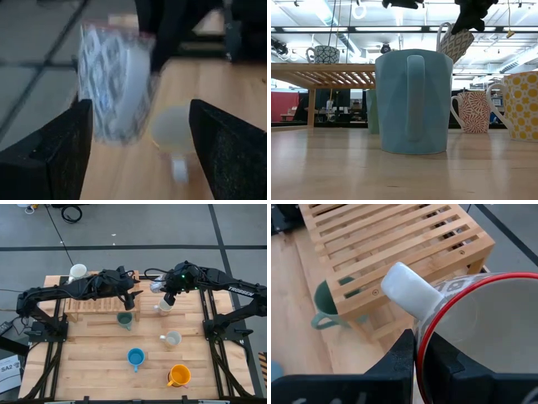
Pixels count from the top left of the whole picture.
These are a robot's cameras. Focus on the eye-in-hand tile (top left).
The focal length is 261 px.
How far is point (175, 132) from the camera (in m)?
0.37
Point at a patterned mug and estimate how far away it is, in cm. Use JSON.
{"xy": [114, 83], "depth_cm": 21.6}
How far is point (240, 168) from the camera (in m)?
0.07
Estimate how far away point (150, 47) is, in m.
0.21
